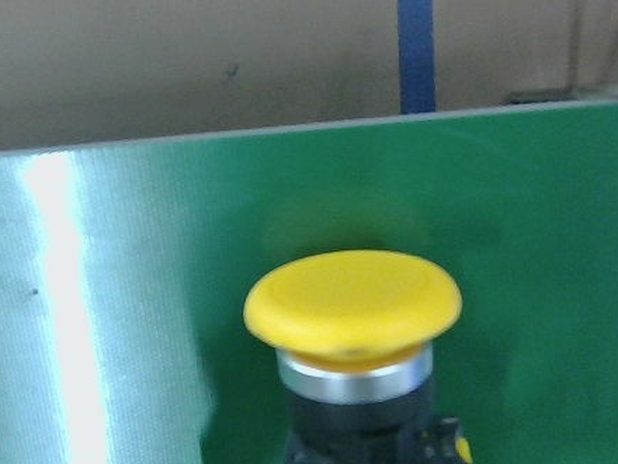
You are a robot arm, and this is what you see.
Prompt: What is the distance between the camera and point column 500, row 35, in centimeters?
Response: 19.8 cm.

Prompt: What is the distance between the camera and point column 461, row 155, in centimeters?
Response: 13.6 cm.

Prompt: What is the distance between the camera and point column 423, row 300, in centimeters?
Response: 11.6 cm.

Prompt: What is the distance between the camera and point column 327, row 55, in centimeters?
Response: 20.1 cm.

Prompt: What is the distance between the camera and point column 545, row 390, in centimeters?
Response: 14.6 cm.

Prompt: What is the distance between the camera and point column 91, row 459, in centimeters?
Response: 15.3 cm.

